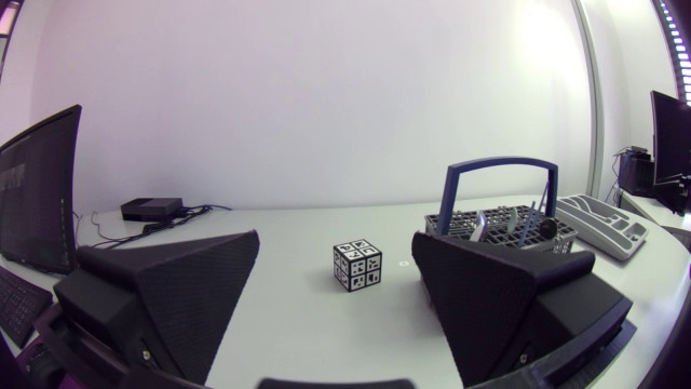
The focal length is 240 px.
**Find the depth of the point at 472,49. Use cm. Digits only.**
72.5

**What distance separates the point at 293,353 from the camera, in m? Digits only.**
0.234

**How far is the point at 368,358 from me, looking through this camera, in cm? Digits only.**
22.5

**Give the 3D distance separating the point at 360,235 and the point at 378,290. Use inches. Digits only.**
8.8

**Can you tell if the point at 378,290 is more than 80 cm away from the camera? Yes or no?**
No

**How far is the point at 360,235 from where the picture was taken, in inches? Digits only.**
22.9

